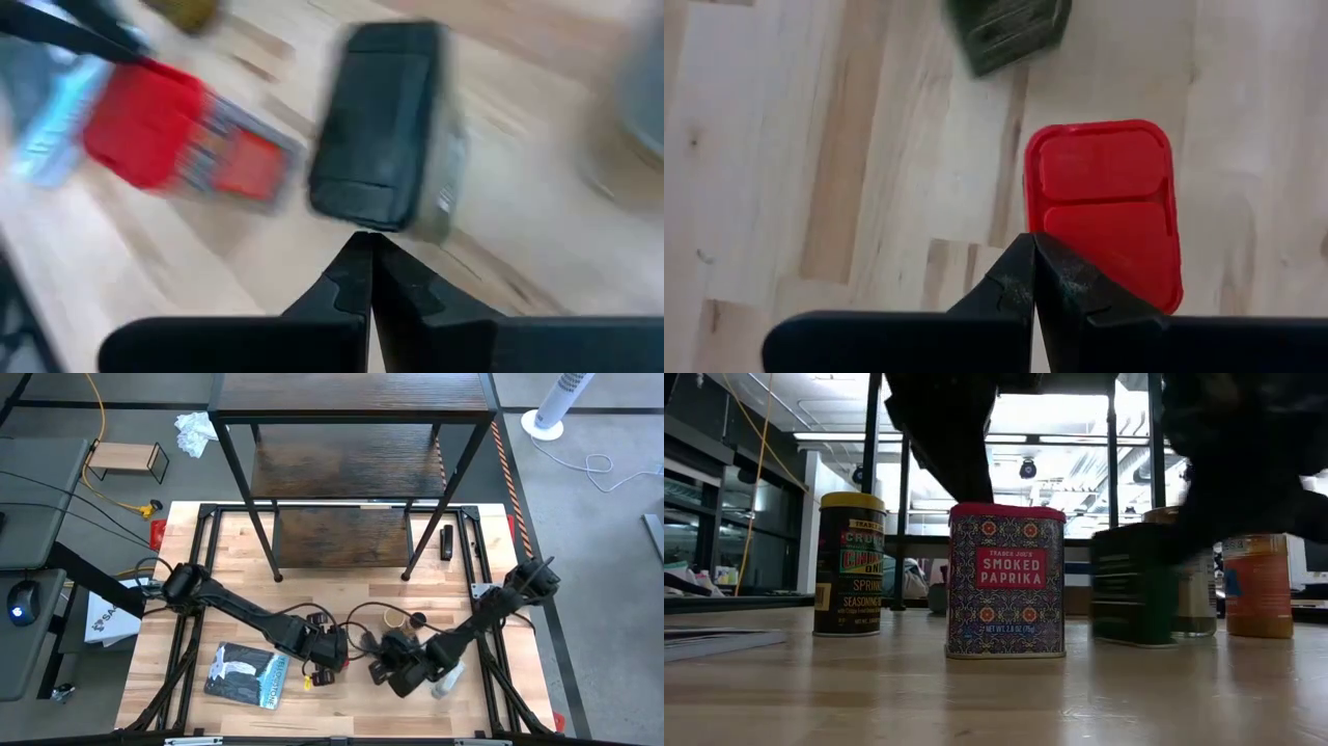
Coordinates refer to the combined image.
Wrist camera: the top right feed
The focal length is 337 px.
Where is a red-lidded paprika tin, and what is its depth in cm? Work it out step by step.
Pixel: (1104, 207)
Edge pixels: (1027, 224), (1177, 215)
Apparent size = √((1177 − 1027)² + (224 − 215)²) = 150 px
True size ≈ 4.9 cm
Depth = focal length × true size ÷ apparent size = 337 × 4.9 ÷ 150 = 11.0 cm
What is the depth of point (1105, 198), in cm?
10.9
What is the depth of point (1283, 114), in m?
0.183
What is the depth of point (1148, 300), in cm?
10.6
